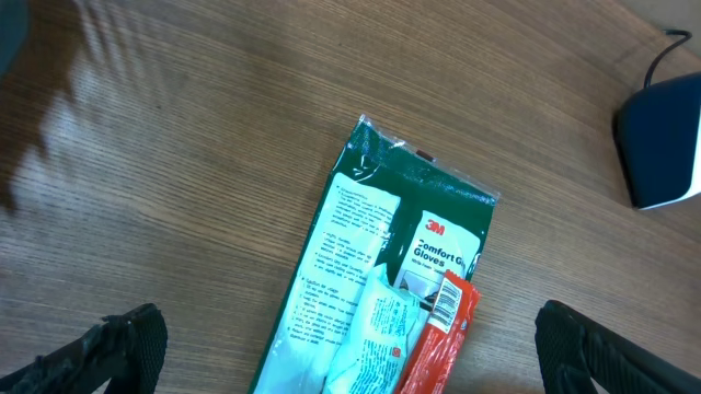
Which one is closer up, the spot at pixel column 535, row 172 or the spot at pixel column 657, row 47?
spot at pixel column 535, row 172

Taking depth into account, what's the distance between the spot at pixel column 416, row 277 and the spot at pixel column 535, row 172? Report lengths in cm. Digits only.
16.4

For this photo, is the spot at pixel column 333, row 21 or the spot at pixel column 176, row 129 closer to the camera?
spot at pixel column 176, row 129

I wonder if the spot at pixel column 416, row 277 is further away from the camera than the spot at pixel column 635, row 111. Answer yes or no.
no

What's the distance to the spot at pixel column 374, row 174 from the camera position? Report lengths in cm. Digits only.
26.1

